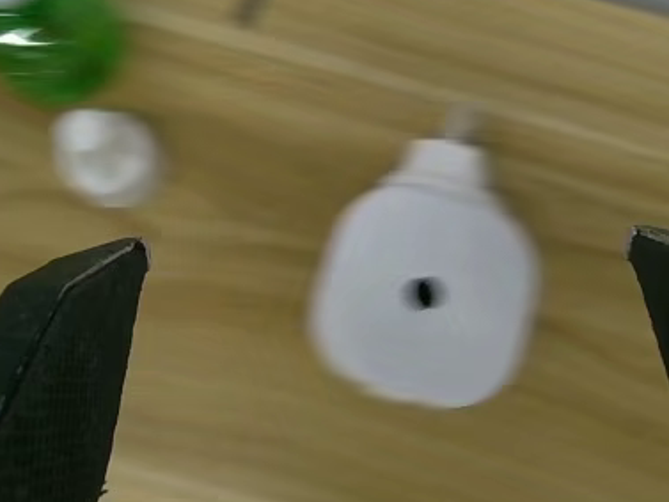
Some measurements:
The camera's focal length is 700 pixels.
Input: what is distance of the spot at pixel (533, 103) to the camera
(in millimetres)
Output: 242 mm
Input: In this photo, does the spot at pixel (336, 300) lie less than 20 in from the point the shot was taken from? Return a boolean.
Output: True
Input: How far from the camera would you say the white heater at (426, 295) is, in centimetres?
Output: 19.7 cm
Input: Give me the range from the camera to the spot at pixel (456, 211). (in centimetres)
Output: 19.7 cm
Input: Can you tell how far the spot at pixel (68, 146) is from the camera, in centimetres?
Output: 20.2 cm
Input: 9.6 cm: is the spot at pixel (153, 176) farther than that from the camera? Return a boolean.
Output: True
